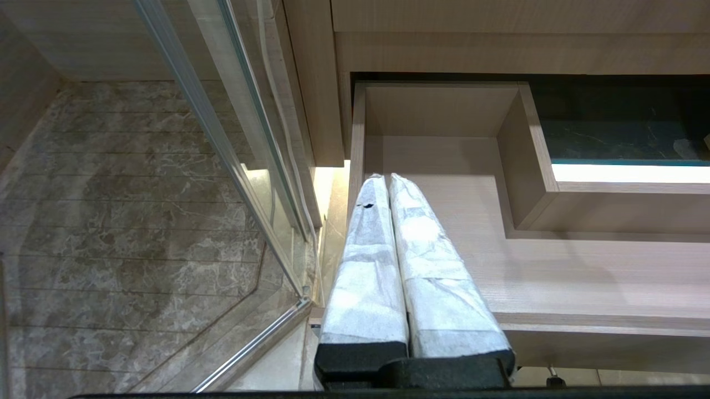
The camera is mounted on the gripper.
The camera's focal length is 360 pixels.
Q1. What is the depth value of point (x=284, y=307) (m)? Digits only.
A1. 0.704

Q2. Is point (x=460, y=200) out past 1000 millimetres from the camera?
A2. no

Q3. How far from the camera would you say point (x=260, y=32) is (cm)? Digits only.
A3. 40.7

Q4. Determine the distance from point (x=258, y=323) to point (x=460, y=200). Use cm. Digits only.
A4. 44.1

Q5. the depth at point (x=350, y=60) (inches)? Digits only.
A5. 20.1

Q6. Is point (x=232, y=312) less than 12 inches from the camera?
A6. no

